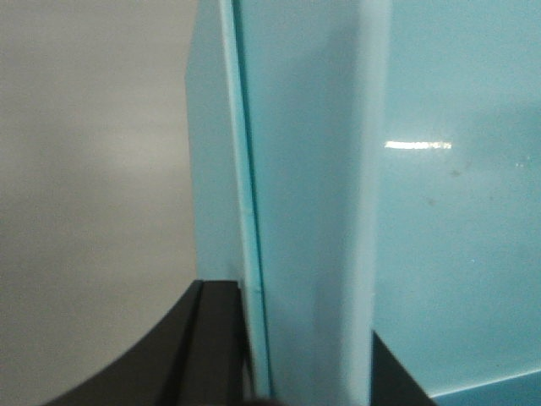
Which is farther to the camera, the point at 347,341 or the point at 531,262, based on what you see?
the point at 531,262

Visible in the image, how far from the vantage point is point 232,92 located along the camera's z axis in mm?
112

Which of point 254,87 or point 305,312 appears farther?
point 254,87

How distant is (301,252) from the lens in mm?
79

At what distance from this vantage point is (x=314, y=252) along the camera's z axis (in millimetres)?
74

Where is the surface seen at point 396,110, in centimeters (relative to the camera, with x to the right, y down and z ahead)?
(5.9, -3.2, 18.0)

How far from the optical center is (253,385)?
0.09 meters

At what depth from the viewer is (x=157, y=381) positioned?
0.211ft

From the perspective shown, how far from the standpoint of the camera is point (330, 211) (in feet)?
0.22

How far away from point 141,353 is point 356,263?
0.04 m

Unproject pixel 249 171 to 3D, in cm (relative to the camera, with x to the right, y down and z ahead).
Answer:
(-0.3, -0.3, 11.0)

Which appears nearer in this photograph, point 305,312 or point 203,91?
point 305,312

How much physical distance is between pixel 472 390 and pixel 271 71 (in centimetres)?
21.3

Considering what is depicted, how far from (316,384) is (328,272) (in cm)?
2.0

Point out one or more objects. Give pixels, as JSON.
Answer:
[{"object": "pale blue bin", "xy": [449, 237]}]

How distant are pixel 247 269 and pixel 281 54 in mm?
50

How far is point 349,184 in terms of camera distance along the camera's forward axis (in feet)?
0.20

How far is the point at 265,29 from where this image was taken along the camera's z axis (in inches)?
3.59
